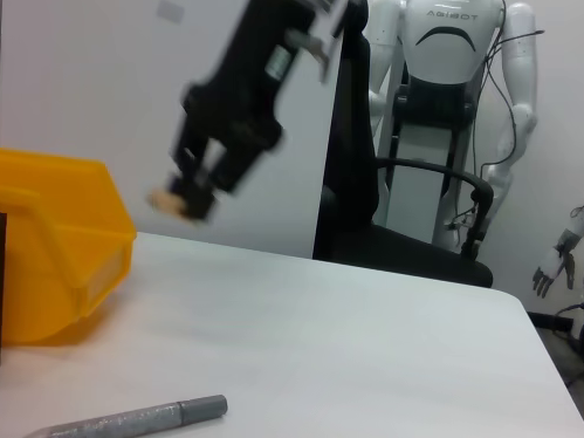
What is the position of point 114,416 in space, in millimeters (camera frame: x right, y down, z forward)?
(-105, 117, 423)

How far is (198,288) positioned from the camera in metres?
0.687

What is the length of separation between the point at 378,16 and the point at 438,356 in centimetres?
186.9

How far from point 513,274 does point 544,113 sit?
0.645 metres

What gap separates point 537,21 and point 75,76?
2176 millimetres

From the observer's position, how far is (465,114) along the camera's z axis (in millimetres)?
2374

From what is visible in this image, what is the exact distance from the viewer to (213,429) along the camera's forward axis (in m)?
0.447

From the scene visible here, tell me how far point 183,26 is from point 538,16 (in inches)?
83.05

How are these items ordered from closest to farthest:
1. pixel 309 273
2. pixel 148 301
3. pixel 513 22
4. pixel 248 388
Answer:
pixel 248 388 → pixel 148 301 → pixel 309 273 → pixel 513 22

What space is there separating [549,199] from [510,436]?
245.6 centimetres

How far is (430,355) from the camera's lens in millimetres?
603

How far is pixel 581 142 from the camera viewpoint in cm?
272.2

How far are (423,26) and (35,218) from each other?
77.66 inches

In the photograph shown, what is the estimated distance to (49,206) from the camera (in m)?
0.615

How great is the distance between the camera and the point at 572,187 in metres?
2.772

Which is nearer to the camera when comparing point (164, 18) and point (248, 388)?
point (248, 388)

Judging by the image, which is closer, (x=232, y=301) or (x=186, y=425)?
(x=186, y=425)

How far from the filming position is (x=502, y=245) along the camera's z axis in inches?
112.54

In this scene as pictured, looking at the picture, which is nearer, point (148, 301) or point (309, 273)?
point (148, 301)

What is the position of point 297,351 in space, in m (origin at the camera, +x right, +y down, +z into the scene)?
(0.004, 0.106, 0.575)

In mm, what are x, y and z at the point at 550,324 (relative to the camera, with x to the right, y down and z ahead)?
(1026, 421, 2936)

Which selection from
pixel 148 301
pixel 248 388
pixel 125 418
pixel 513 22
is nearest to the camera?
pixel 125 418

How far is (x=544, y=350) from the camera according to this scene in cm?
64.5
